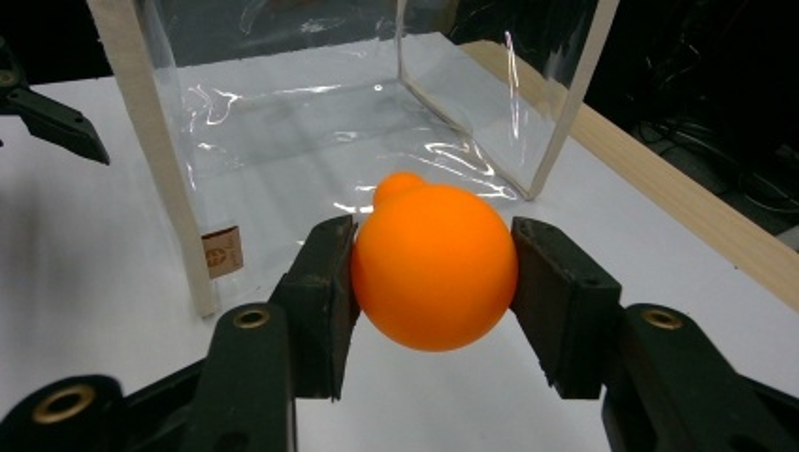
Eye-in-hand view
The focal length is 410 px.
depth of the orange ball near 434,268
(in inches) 3 inches
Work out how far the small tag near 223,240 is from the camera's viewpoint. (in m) 0.19 metres
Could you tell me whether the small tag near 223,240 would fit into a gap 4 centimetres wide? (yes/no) Yes
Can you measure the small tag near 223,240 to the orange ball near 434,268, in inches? 6 inches
